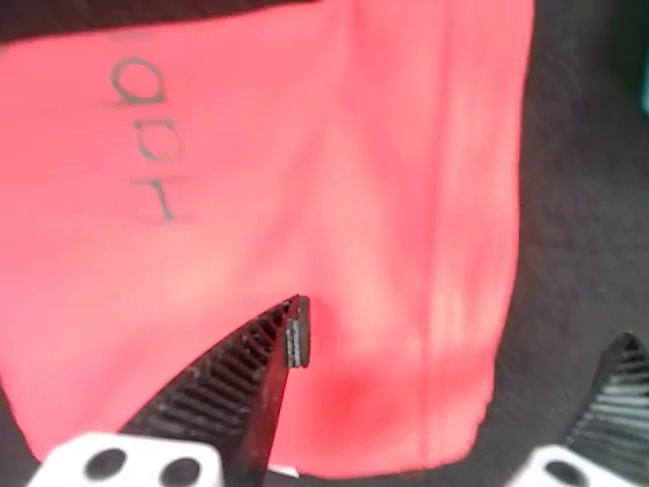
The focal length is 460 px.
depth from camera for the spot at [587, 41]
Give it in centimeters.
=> 12.3
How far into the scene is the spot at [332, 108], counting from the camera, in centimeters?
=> 14.0
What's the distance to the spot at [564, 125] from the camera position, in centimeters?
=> 13.3
